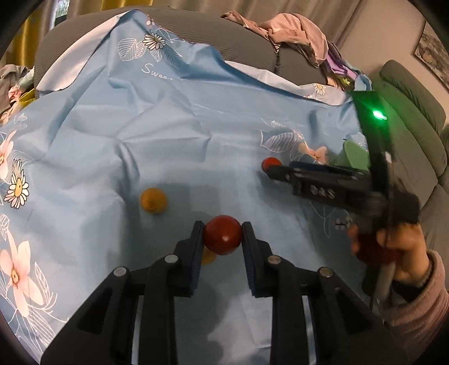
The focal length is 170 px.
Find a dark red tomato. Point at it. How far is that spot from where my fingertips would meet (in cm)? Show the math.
Where the fingertips would meet: at (224, 228), depth ≈ 13.1 cm
Dark red tomato: at (223, 243), depth ≈ 10.3 cm
Ahead = object depth − fingertip depth = 10.3 − 13.1 = -2.8 cm
Right of the fingertips ≈ -0.1 cm
Down from the fingertips ≈ 0.2 cm
Distance = √(ahead² + right² + down²) = √((-2.8)² + (-0.1)² + 0.2²) = 2.8 cm
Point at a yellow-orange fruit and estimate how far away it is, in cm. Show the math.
Pixel: (153, 201)
Opposite edges: (153, 187), (153, 214)
Span in the image = 214 − 187 = 27 px
Actual span ≈ 2.5 cm
Depth = focal length × actual span ÷ span in the image = 170 × 2.5 ÷ 27 = 15.7 cm
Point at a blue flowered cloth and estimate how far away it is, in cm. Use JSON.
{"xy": [196, 126], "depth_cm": 21.3}
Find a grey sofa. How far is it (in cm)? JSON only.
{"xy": [238, 48], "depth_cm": 38.1}
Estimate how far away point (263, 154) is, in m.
0.252
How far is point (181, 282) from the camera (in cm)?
6.5
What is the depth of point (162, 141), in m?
0.183
